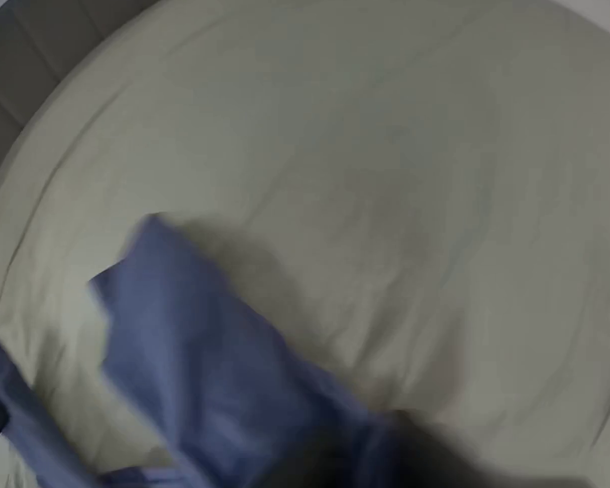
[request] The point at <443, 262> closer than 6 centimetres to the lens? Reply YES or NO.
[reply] NO.
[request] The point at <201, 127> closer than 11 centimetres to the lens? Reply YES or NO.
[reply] NO.
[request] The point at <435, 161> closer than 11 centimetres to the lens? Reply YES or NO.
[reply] NO.
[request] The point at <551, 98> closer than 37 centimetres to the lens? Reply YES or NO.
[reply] YES.
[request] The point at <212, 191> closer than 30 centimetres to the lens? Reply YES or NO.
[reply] YES.
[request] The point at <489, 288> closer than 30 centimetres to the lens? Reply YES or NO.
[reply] YES.
